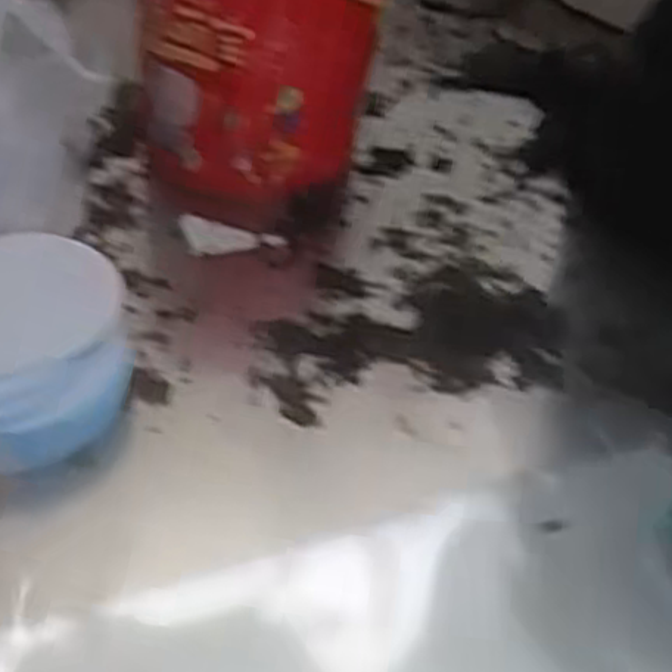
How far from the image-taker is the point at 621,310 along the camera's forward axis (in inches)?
27.26

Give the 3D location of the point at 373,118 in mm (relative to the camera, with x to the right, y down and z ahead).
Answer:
(28, -167, 815)

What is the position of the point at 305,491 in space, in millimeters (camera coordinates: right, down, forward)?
(-17, 83, 560)

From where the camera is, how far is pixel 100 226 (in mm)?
706

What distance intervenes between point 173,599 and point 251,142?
0.326 metres

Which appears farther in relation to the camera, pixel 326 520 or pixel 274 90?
pixel 274 90

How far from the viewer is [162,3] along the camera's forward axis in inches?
25.64

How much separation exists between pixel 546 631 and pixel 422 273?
0.260 m

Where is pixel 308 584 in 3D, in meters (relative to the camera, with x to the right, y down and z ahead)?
(-0.014, 0.125, 0.529)

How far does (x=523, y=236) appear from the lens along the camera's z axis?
742 millimetres

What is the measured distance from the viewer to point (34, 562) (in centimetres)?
50.8

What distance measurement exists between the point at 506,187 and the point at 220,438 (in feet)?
1.059

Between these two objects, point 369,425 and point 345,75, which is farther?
point 345,75

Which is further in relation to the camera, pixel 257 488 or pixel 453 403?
pixel 453 403

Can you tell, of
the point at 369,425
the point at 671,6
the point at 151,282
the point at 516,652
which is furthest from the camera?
the point at 671,6

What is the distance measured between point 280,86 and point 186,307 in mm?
156

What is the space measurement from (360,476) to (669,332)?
23.5 centimetres

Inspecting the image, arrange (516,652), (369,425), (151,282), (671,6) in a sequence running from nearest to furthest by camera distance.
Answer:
1. (516,652)
2. (369,425)
3. (151,282)
4. (671,6)

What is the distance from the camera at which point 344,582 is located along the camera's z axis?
53.1cm

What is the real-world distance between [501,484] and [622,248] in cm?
24.2

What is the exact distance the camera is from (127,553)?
20.44 inches

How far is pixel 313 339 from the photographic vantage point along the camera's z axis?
2.112ft

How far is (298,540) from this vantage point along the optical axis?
0.538 meters
